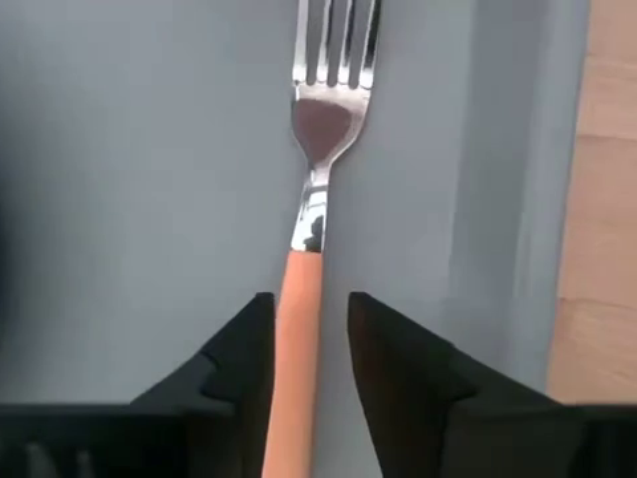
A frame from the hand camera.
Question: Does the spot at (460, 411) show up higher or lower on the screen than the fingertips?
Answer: Lower

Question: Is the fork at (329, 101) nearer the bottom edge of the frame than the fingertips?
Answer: No

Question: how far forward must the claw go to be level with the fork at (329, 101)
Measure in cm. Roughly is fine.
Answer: Around 4 centimetres

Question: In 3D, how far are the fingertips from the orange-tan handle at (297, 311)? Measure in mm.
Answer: Around 17 millimetres

